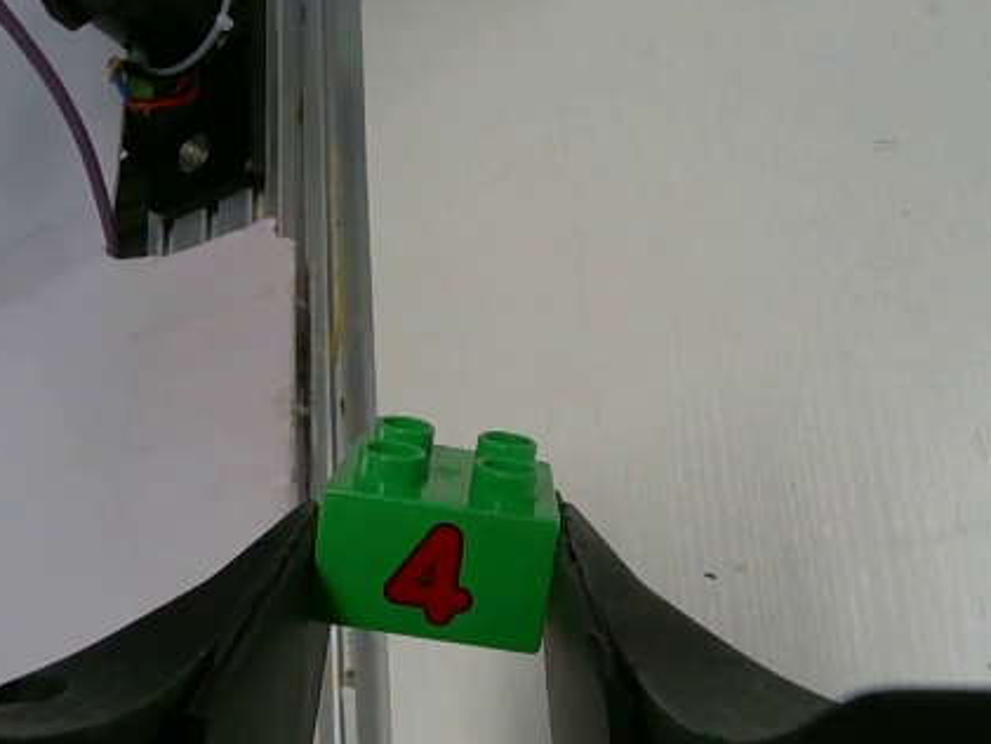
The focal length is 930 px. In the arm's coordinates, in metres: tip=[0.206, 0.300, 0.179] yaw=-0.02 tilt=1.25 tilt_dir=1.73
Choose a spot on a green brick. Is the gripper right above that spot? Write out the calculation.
Green brick: at (427, 523)
Where the gripper would land: (439, 523)
Offset right in the image ≈ 0.012 m
Offset up in the image ≈ -0.007 m
Image right, in the arm's axes = (cos(yaw), sin(yaw)) = (cos(-0.02), sin(-0.02)) = (1.000, -0.020)
Image up, in the arm's axes = (-sin(yaw), cos(yaw)) = (0.020, 1.000)
Move = offset right · image right + offset up · image up = 0.012 · (1.000, -0.020) + (-0.007) · (0.020, 1.000) = (0.012, -0.007) m
Target = tip + move = (0.206, 0.300) + (0.012, -0.007) = (0.218, 0.293) m
Length of the move = √(0.012² + (-0.007)²) = 0.014 m
Lined up (within 0.02 m)? 0.014 < 0.02, so yes
